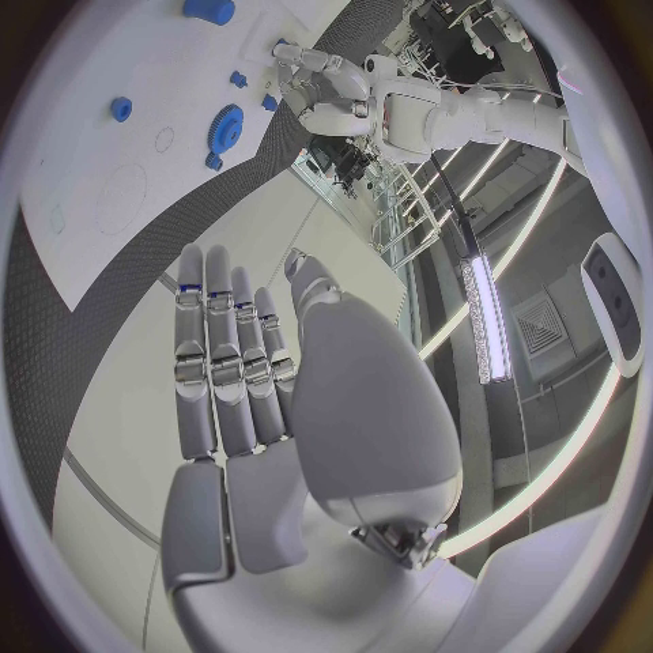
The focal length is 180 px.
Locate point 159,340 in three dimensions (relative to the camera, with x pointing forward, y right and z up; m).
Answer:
(0.688, -0.768, -0.055)

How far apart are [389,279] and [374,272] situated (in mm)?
170

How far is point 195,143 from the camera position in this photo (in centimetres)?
15.2

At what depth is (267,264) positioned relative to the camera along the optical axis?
43.01 inches

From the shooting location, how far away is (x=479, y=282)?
0.514 metres

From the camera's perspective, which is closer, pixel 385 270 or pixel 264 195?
pixel 264 195

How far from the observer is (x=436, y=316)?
236.3cm

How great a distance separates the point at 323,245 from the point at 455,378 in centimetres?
207.2

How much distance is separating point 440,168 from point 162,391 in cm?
151.9

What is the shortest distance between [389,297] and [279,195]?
1.085 metres

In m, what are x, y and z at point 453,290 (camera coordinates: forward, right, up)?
(2.213, 1.913, 0.415)

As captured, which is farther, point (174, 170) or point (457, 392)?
point (457, 392)

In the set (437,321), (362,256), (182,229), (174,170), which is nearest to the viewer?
(174,170)

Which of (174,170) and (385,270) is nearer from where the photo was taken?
(174,170)

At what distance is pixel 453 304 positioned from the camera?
7.083 ft

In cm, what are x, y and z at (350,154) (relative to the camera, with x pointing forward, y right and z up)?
(152.3, 30.3, 137.9)

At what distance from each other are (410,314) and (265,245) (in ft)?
7.573

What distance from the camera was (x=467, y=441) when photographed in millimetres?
1522

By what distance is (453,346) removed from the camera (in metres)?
2.103

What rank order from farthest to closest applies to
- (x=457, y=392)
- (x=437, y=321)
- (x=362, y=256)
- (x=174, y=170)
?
1. (x=437, y=321)
2. (x=457, y=392)
3. (x=362, y=256)
4. (x=174, y=170)

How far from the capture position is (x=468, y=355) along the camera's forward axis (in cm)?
184.8

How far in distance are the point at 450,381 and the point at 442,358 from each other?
0.981ft

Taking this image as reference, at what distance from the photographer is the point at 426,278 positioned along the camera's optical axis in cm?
272.0
